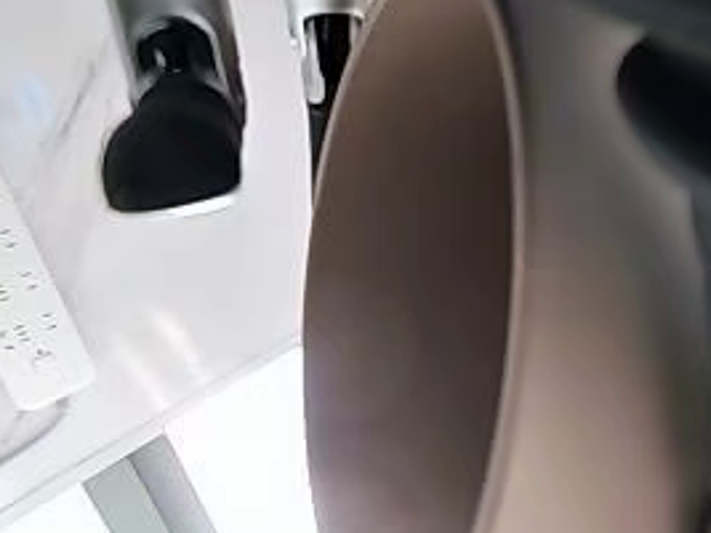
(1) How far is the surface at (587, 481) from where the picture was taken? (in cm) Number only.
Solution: 8.3
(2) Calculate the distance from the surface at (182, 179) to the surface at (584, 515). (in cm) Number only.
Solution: 8.0
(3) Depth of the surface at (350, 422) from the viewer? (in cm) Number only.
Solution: 14.5
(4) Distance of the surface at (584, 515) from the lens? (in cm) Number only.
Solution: 8.4
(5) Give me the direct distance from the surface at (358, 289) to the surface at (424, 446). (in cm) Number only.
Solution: 3.0
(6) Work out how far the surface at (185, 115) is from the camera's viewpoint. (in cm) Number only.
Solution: 13.0
